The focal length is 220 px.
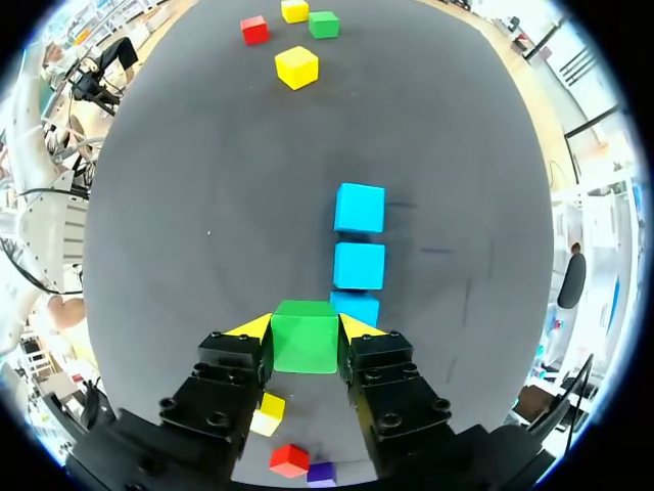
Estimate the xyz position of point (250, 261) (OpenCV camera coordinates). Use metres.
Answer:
(-0.049, 0.018, 0.165)

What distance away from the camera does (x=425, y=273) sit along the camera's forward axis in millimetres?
164

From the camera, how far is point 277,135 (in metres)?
0.171

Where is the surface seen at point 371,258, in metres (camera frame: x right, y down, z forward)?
(0.038, 0.013, 0.137)

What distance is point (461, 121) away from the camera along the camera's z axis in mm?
173

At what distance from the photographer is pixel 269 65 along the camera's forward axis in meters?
0.177

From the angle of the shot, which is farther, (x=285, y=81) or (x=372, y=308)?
(x=285, y=81)

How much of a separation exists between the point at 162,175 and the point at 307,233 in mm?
155

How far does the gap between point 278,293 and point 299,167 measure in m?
0.102

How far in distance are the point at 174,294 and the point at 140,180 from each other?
0.126 m

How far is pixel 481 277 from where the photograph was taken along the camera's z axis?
164 mm

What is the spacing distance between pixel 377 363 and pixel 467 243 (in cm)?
16.2

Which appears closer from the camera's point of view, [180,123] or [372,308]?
[372,308]

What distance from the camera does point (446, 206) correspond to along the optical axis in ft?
0.550

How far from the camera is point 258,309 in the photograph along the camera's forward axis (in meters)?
0.163

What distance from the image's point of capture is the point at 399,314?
163mm

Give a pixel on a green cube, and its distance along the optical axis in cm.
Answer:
(305, 349), 8.9 cm
